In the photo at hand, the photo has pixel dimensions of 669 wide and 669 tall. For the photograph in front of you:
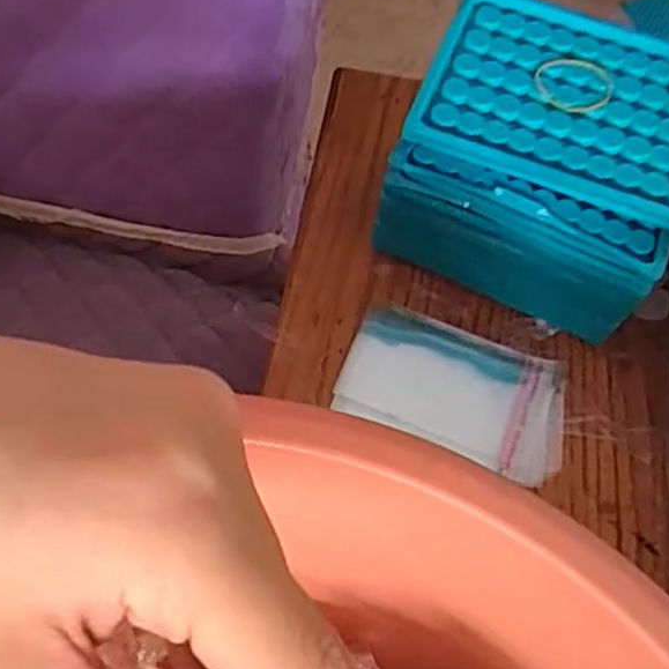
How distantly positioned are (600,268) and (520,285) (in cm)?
4.5

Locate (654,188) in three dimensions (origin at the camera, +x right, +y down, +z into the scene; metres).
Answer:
(0.132, -0.060, 0.335)

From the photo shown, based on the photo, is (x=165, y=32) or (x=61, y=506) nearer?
(x=61, y=506)

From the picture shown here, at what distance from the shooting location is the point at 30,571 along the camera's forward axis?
108 millimetres

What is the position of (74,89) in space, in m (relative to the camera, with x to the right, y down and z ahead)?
(-0.142, -0.133, 0.424)

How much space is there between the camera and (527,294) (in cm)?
40.2

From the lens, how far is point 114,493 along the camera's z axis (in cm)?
10.5

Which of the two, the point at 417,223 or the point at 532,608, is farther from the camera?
the point at 417,223

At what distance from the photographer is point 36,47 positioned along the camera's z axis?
40.8cm

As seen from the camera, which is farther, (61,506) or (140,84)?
(140,84)

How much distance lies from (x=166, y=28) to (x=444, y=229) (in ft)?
0.56

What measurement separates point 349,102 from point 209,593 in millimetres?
412

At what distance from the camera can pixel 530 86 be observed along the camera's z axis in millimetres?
358

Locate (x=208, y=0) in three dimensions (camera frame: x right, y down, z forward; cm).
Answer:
(-6.2, -16.1, 38.5)

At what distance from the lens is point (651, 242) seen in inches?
14.13

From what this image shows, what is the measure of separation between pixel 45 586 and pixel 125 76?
362 mm

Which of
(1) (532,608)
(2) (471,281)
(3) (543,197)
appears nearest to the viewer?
(1) (532,608)

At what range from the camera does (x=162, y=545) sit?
0.343 ft

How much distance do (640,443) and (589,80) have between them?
0.17 m

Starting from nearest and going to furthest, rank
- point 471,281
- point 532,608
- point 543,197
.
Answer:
point 532,608, point 543,197, point 471,281

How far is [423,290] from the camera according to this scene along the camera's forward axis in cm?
41.6

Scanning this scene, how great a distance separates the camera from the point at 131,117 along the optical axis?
0.45 meters
